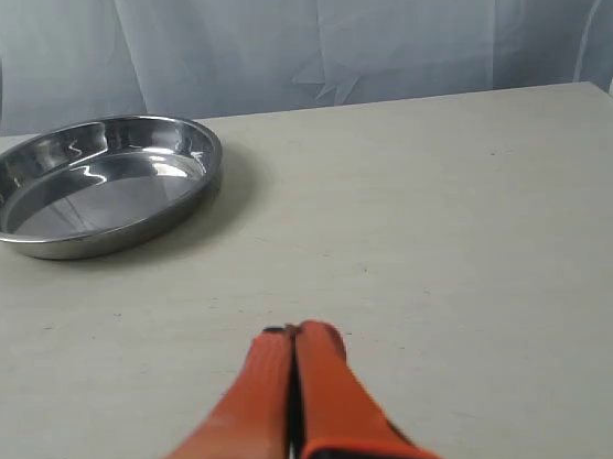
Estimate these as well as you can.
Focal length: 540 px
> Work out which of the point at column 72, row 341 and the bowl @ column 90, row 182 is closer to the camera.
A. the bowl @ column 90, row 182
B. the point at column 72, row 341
B
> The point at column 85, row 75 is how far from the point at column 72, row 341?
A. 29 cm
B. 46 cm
B
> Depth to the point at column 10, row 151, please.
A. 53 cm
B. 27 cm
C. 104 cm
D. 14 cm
A
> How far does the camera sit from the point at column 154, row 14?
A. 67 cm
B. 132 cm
A
